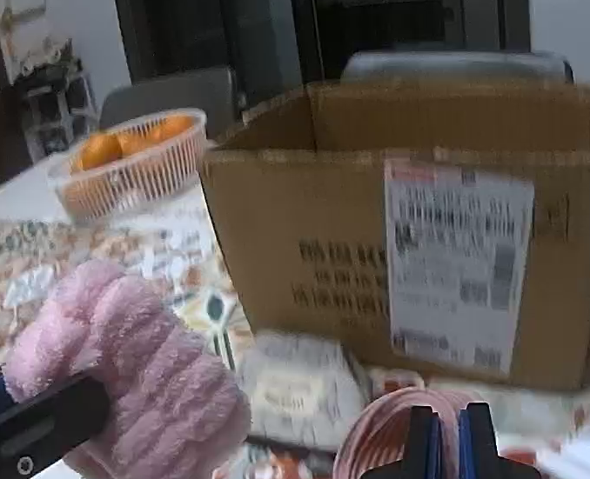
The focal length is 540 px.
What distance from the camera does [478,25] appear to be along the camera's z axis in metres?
1.496

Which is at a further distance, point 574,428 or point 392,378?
point 392,378

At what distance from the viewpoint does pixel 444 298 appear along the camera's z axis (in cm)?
28.4

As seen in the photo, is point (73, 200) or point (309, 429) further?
point (73, 200)

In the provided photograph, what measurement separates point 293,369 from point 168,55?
2082mm

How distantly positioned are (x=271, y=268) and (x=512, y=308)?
0.149m

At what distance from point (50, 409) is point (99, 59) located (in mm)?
2360

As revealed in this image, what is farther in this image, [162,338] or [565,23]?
[565,23]

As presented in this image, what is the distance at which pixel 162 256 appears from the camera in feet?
1.881

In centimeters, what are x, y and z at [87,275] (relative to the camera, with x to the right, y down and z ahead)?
(-6.5, 1.0, 15.8)

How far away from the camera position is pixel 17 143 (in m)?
2.265

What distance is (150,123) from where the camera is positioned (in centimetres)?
89.1

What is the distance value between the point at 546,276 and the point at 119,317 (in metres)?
0.199

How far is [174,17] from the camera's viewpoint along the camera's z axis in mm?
2036

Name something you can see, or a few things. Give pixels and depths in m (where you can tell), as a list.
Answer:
- cardboard box (412, 237): 0.273 m
- flat packet (299, 385): 0.321 m
- pink coiled band (378, 437)

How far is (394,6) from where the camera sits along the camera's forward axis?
331.3cm

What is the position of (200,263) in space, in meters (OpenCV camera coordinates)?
(-0.096, 0.023, 0.539)

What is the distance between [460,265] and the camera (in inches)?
10.52
